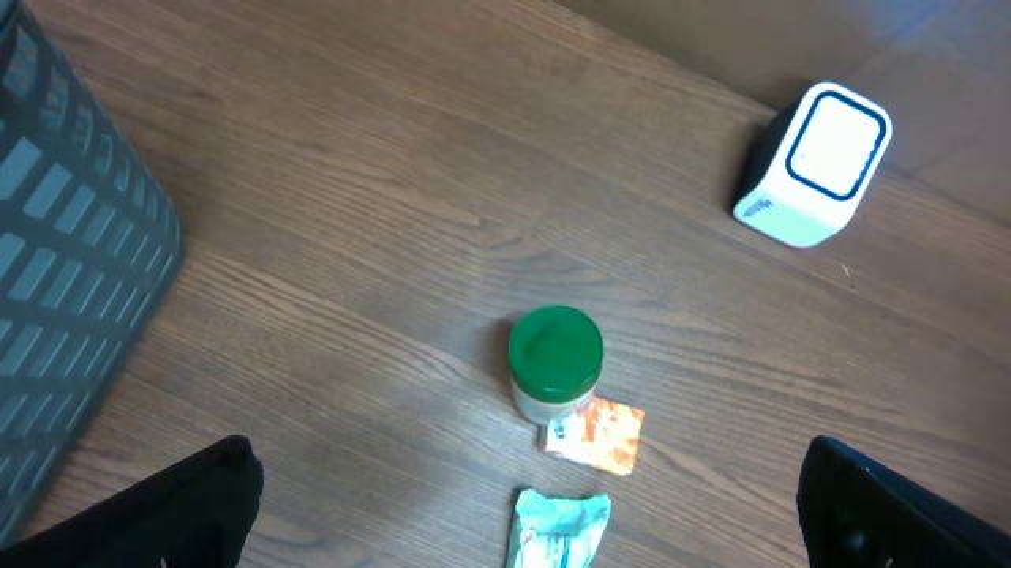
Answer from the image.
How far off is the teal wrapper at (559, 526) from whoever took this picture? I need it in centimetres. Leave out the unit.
38.7
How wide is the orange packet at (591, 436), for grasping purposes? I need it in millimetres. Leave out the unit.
70
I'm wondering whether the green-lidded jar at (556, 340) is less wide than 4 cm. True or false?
False
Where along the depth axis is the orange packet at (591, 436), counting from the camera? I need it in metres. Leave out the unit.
0.405
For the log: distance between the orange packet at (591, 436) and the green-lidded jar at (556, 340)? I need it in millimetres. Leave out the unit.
101
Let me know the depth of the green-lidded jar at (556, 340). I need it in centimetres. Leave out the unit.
35.5
